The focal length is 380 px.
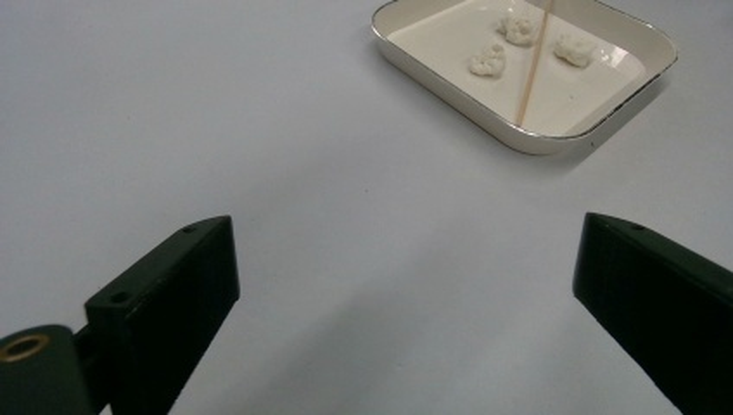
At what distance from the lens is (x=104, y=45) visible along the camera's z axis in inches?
9.42

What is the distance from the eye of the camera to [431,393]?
13.0 cm

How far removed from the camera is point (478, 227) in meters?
0.170

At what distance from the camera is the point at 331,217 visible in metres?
0.171

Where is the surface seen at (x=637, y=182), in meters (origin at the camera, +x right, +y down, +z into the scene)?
(0.137, -0.013, 0.189)

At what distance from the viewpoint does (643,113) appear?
22.0 cm

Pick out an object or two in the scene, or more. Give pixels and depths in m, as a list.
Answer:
- skewer (535,64): 0.239 m

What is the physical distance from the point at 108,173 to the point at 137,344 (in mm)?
154

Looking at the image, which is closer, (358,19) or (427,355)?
(427,355)

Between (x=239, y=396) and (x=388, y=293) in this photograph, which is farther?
(x=388, y=293)

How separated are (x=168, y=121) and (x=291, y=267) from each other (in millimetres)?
114

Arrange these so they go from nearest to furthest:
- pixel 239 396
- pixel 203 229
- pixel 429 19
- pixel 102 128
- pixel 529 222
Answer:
pixel 203 229, pixel 239 396, pixel 529 222, pixel 102 128, pixel 429 19

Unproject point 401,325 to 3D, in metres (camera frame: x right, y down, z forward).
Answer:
(0.013, 0.045, 0.143)

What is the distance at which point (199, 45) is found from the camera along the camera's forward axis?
243 millimetres

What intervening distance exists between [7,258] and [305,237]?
121mm

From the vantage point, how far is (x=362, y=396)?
129mm

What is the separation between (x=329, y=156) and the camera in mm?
191

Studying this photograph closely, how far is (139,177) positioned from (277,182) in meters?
0.066
